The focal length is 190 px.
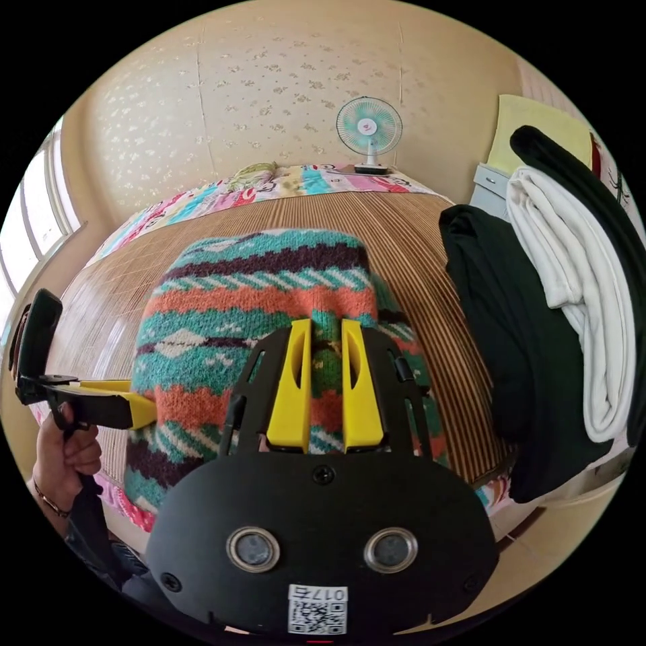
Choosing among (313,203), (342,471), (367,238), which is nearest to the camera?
(342,471)

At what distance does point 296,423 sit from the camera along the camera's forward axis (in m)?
0.07

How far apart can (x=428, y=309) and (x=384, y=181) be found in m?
0.88

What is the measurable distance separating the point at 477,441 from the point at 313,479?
8.68 inches

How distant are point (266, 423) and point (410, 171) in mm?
1765

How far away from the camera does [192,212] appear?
0.67 m

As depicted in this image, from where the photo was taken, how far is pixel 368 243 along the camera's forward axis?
375 mm

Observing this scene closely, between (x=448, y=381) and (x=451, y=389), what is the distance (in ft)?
0.04

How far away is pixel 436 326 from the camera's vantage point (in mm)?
240

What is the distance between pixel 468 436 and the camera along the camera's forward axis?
0.504 ft

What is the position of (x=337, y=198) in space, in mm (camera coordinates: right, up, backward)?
(48, 457, -569)

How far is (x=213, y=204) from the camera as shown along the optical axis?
0.69 metres

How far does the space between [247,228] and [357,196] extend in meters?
0.41

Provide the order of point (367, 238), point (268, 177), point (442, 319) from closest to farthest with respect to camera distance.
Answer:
point (442, 319), point (367, 238), point (268, 177)

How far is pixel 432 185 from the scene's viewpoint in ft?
3.83

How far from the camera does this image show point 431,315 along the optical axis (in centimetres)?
25.1

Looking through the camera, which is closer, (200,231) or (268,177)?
(200,231)

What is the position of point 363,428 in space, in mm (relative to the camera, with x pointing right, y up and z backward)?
(15, -36, -63)

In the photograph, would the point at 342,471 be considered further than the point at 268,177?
No

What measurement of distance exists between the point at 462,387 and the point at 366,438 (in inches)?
7.97

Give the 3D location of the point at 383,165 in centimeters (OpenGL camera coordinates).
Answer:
(39.4, 108.4, -93.0)

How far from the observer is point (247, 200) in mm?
649

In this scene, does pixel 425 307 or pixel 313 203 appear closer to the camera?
pixel 425 307
